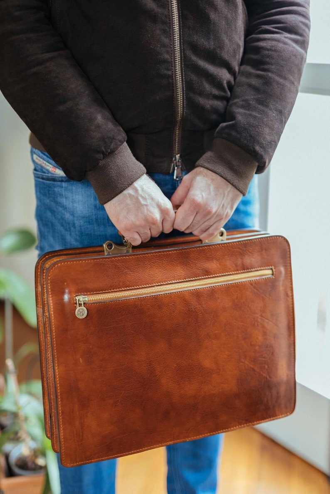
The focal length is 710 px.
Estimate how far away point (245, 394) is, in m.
1.320
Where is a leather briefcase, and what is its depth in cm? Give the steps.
Pixel: (164, 341)
Edge pixels: (43, 380), (293, 301)
Size in the image = √((293 - 43)² + (380 - 301)²) = 262 px
Actual size ≈ 46.1 cm
Distance = focal length · actual size / size in the image = 710 · 46.1 / 262 = 124.9 cm
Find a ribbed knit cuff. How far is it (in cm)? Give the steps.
Pixel: (114, 173)
Edge pixels: (95, 191), (134, 156)
Size in the image = √((134 - 95)² + (191 - 156)²) = 52 px
Actual size ≈ 8.6 cm
Distance = focal length · actual size / size in the image = 710 · 8.6 / 52 = 117.4 cm
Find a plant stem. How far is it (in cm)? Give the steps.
Pixel: (17, 399)
Edge pixels: (9, 358), (28, 453)
Size in the image = √((28 - 9)² + (453 - 358)²) = 97 px
Actual size ≈ 23.4 cm
Distance = focal length · actual size / size in the image = 710 · 23.4 / 97 = 171.3 cm
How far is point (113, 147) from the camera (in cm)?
115.3
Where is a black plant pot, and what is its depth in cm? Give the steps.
Pixel: (16, 456)
Edge pixels: (12, 450), (33, 475)
Size in the image = √((33 - 12)² + (475 - 450)²) = 33 px
Actual size ≈ 7.8 cm
Distance = focal length · actual size / size in the image = 710 · 7.8 / 33 = 167.8 cm
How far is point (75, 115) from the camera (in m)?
1.134
